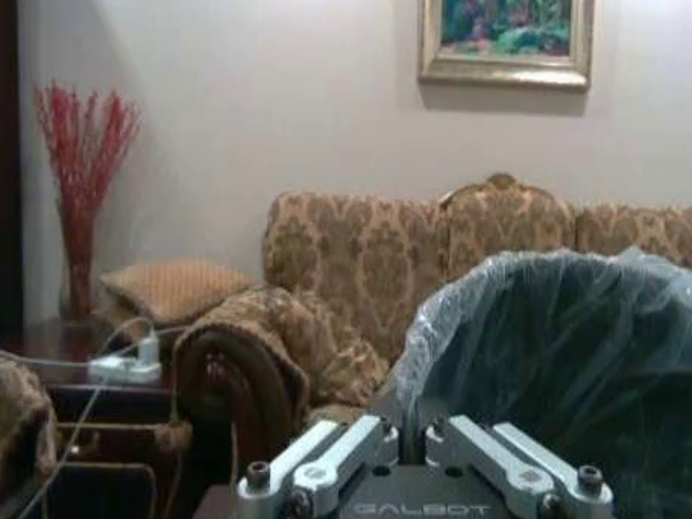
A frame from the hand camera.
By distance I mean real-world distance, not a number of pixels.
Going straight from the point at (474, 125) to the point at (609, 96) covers 0.7 meters.
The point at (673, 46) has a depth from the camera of 2.2 meters.
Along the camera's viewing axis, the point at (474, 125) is 2.3 meters out.
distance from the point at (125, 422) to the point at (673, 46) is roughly 2.6 meters
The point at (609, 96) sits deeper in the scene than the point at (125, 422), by 0.7 meters.
